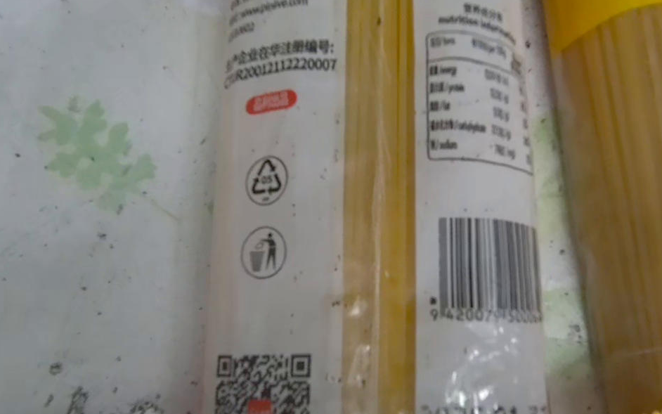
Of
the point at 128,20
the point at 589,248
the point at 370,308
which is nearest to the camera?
the point at 370,308

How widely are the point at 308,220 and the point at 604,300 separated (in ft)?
0.27

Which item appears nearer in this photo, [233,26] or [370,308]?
[370,308]

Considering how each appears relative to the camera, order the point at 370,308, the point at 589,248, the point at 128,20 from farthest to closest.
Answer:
1. the point at 128,20
2. the point at 589,248
3. the point at 370,308

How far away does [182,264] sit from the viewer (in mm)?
134

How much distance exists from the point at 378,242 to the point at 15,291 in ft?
0.32

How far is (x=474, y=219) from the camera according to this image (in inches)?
3.90

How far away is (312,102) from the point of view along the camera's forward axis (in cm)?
11.2

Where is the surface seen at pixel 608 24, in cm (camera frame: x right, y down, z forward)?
(7.6, -4.7, 12.3)

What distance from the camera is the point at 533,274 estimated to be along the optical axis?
0.10 meters

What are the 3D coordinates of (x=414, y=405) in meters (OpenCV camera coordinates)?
(0.017, 0.037, 0.091)

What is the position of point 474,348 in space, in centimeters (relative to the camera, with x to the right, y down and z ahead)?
(2.9, 2.7, 9.2)

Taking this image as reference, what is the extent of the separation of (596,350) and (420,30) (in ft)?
0.31

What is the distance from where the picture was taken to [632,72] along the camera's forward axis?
0.385 ft

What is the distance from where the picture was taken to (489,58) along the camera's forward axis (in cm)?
10.9

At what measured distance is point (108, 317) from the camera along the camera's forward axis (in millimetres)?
131

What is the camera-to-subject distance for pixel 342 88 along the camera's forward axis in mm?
111

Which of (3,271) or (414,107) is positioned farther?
(3,271)

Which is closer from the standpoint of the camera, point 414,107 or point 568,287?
point 414,107

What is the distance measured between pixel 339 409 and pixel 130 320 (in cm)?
6.5

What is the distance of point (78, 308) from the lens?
131 mm

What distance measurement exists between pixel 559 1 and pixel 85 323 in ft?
0.51
